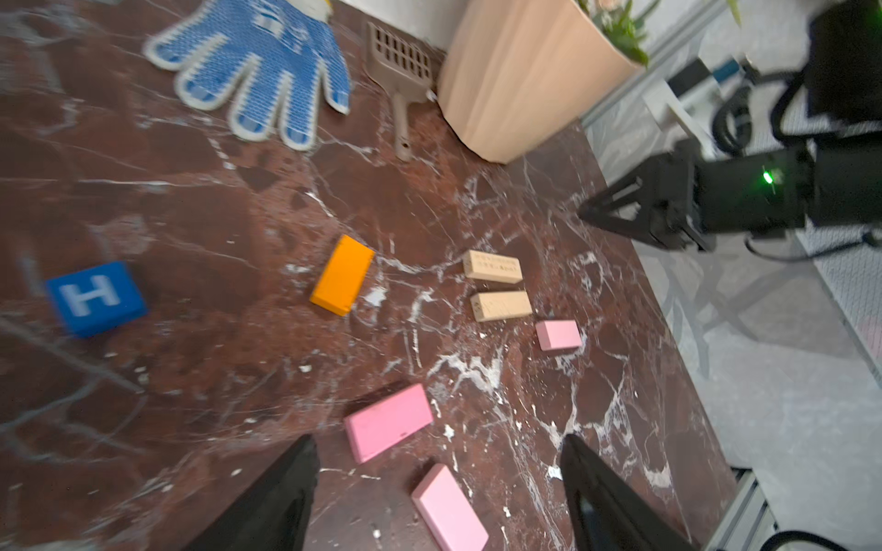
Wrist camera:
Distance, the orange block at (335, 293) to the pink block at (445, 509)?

16.8 cm.

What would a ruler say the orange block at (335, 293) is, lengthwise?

5.8 cm.

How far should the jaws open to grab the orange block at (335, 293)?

3.0 cm.

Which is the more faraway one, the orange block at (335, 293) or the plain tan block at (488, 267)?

The plain tan block.

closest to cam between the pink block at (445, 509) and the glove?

The pink block.

